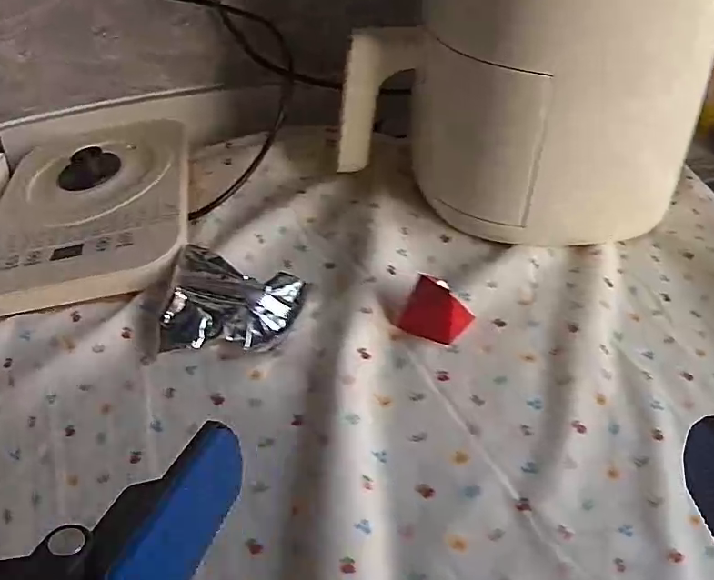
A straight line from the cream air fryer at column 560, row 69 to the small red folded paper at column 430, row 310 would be 6.3 in long.
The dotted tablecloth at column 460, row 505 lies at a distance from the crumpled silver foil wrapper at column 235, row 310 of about 6.2 in.
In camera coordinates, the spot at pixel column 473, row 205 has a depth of 14.4 in.
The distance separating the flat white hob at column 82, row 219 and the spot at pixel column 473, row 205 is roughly 11.1 in.
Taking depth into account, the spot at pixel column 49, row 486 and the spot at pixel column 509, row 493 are 9.2 in apart.
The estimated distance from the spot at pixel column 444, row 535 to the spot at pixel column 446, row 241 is 8.5 in.
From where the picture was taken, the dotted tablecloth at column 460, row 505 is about 9.5 in away.
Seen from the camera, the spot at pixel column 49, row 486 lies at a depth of 9.7 in.
